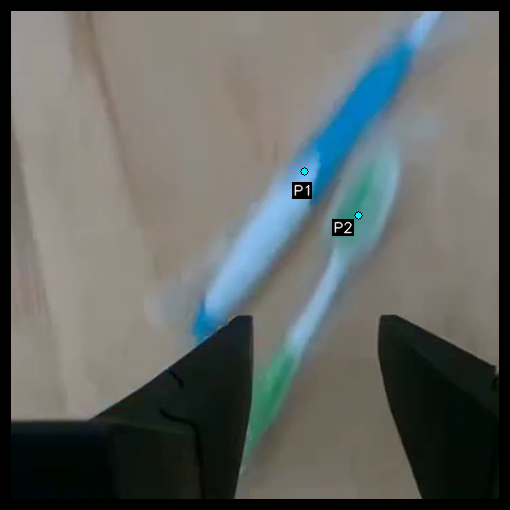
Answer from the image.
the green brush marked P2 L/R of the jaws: Right
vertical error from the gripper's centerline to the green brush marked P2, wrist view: 1.8 centimeters up
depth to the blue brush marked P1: 15.1 centimeters
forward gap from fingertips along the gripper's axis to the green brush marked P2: 4.4 centimeters
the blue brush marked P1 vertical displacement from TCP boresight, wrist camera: 3.0 centimeters up
